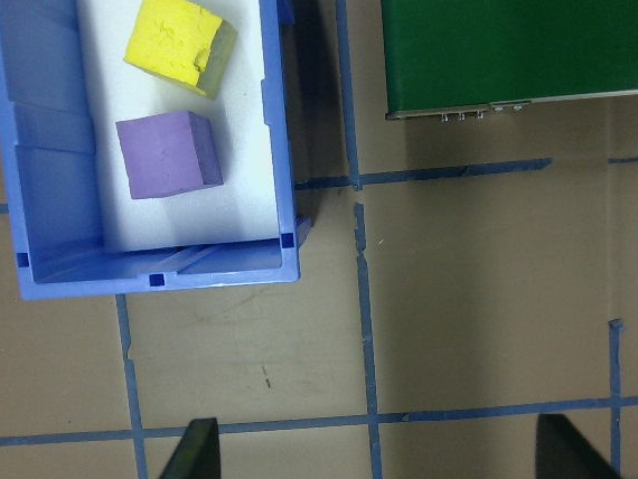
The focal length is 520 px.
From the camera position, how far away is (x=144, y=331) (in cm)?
52.6

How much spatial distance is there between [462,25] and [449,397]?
1.133 feet

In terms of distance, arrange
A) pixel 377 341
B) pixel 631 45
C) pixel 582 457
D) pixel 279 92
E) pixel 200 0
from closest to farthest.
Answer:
pixel 582 457, pixel 279 92, pixel 631 45, pixel 200 0, pixel 377 341

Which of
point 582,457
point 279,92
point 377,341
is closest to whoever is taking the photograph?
point 582,457

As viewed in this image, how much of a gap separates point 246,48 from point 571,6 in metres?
0.267

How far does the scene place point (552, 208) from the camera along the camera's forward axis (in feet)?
1.588

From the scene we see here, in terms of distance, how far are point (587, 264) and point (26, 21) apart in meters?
0.520

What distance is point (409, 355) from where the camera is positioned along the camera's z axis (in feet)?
1.677

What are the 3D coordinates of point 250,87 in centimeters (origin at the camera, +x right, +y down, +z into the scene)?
(-6.1, -13.4, 46.1)

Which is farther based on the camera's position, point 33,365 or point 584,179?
point 33,365

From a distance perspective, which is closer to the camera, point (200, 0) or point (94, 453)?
point (200, 0)

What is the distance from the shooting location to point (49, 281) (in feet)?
1.255

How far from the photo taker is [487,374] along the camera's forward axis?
1.667ft

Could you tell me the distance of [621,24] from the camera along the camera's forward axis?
1.301ft

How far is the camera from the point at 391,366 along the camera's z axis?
51.4 centimetres

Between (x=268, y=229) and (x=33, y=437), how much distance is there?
0.342m

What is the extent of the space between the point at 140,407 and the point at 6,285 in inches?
7.18

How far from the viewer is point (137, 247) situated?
18.94 inches

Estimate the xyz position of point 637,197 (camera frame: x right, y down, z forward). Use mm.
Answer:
(299, -39, 477)

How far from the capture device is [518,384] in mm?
507

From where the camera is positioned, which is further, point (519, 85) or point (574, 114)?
point (574, 114)

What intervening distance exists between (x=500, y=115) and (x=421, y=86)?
0.108 metres

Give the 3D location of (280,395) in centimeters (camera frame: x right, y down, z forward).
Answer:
(-3.9, 15.8, 52.5)
